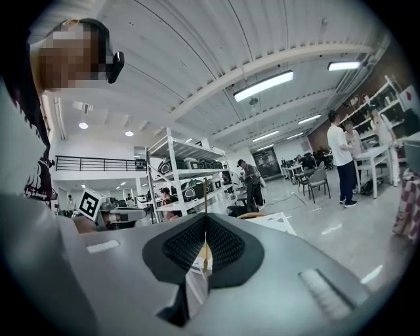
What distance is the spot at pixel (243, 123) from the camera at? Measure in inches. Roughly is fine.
123 in
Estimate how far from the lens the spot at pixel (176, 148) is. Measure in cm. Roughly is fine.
145 cm
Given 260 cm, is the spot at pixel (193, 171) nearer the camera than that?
yes
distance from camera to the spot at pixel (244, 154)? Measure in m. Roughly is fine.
5.06 m
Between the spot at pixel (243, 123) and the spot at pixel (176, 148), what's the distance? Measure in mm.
2642 mm
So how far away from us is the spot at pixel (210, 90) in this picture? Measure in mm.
1492 mm
